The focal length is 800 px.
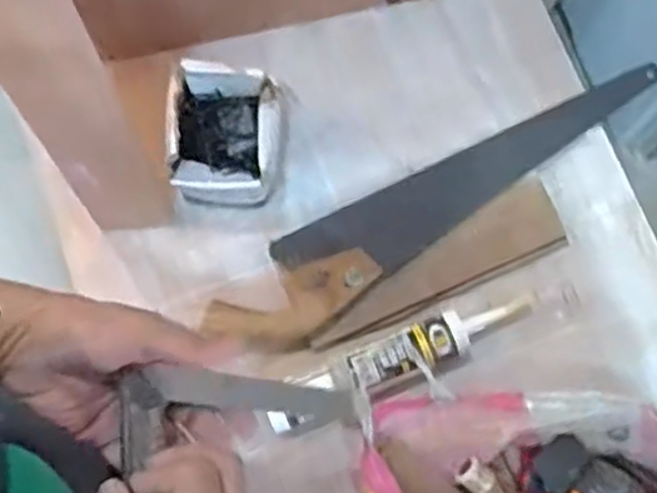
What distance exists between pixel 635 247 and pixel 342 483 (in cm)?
39.4

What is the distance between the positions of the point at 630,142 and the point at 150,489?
1094 mm

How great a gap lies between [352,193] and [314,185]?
4.3 centimetres

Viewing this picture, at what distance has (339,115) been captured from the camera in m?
0.891

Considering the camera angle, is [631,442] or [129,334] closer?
[129,334]

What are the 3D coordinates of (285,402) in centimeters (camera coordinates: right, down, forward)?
(-3.1, 11.5, 59.1)

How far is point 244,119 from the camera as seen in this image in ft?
2.775

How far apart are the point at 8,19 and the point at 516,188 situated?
0.507 metres

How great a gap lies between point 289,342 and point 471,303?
195 millimetres

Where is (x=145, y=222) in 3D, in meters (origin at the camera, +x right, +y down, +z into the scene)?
(-0.195, -0.026, 0.857)

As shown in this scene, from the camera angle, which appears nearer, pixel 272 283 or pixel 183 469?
pixel 183 469

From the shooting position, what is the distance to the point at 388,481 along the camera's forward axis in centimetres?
68.0

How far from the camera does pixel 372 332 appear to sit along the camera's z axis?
0.829 m

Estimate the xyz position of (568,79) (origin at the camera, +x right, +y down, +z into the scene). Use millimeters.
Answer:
(267, -186, 875)

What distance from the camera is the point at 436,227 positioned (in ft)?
2.733

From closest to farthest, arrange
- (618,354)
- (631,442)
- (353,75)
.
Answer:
1. (631,442)
2. (618,354)
3. (353,75)

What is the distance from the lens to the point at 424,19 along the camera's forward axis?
2.920ft

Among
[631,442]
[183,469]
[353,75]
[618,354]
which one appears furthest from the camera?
[353,75]

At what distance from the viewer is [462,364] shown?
825 mm

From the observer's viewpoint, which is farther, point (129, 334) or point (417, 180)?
point (417, 180)

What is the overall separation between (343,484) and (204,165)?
35.6 cm

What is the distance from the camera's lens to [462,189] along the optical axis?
0.840 metres

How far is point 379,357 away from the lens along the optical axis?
2.557 ft
